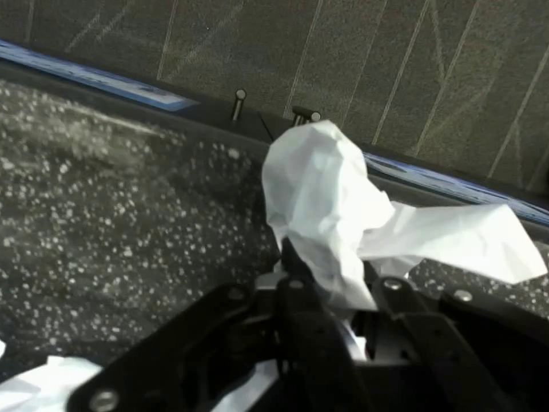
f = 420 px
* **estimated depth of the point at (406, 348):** 0.10 m
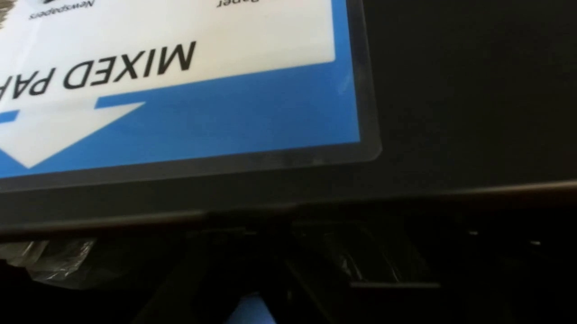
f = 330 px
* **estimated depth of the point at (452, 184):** 0.10 m
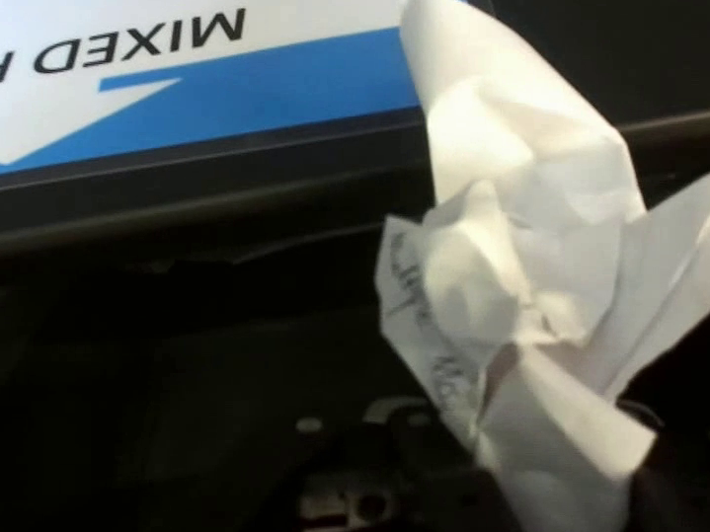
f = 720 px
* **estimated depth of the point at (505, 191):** 0.14 m
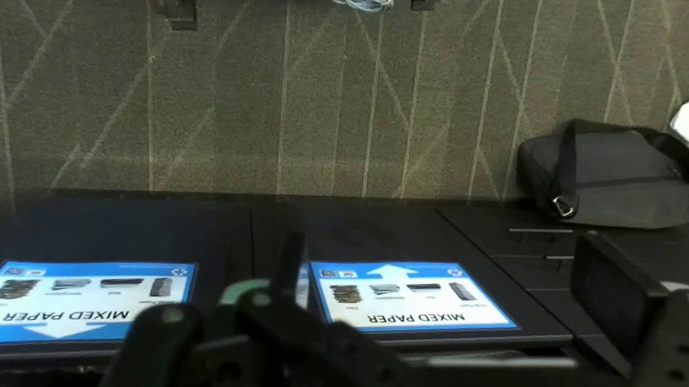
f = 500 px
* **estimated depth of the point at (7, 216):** 1.17 m
